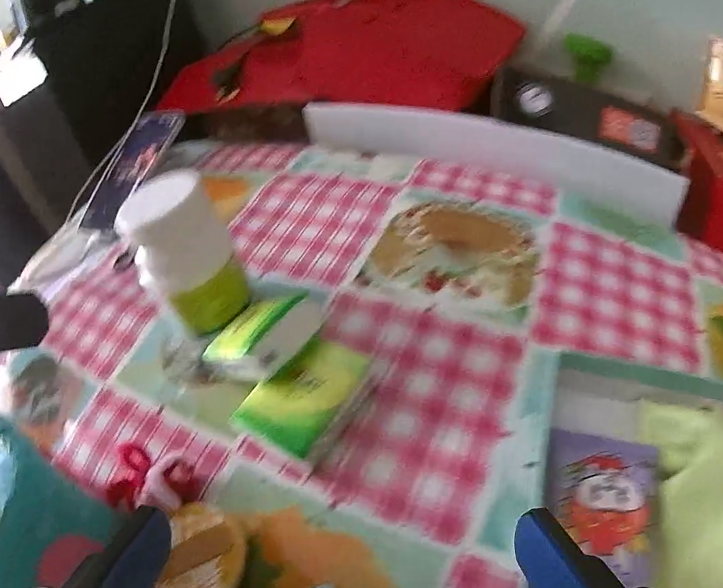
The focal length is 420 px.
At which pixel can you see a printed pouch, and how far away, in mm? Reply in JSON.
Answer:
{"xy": [599, 506], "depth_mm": 134}

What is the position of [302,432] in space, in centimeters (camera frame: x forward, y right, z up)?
(17.6, -2.6, -6.1)

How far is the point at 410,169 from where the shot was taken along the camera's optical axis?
0.36 meters

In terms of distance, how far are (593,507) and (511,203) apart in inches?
9.36

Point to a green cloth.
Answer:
(711,506)

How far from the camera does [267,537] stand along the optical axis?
0.532ft

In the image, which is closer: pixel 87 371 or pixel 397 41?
pixel 87 371

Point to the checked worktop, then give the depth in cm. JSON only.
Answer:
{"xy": [467, 398], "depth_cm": 20.4}

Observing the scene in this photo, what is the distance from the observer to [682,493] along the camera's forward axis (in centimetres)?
12.4

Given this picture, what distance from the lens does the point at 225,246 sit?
0.22 m

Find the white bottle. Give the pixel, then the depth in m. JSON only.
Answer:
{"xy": [186, 247], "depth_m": 0.201}

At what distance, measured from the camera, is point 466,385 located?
0.687ft

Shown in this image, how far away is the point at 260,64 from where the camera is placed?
50.9 cm

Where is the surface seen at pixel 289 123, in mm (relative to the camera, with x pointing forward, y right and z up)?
(609, -106, 271)

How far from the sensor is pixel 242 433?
203mm

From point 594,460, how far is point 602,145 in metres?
0.30

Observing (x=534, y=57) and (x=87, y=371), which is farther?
(x=534, y=57)

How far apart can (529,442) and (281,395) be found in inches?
4.87

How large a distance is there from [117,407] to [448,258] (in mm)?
239

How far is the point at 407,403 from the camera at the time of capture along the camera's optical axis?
20.6cm

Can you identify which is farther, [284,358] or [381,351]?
[381,351]
